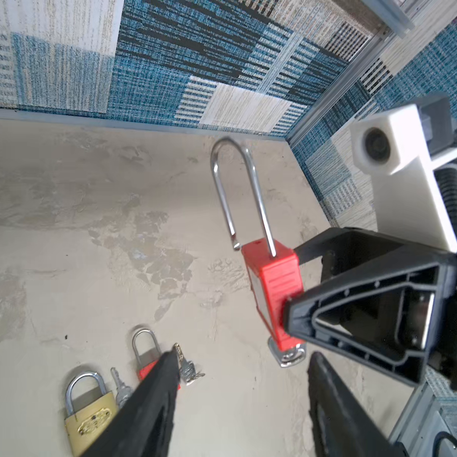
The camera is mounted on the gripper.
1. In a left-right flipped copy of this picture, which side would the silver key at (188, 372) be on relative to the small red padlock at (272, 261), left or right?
Right
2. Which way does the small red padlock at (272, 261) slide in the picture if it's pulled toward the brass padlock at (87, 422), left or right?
Left
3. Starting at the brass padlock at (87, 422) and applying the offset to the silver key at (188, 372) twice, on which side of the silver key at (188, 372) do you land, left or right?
Right
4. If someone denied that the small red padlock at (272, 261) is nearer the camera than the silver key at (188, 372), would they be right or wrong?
Wrong
